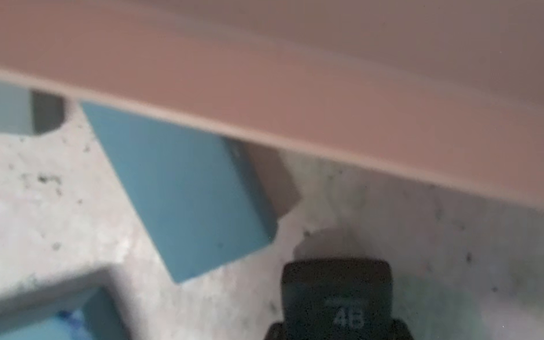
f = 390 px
range to pixel (206, 256) = 9.3 cm
range to the shallow salmon-pink plastic storage box at pixel (429, 91) = 8.2 cm
range to the dark grey rectangular rubber eraser at pixel (336, 291) = 8.5 cm
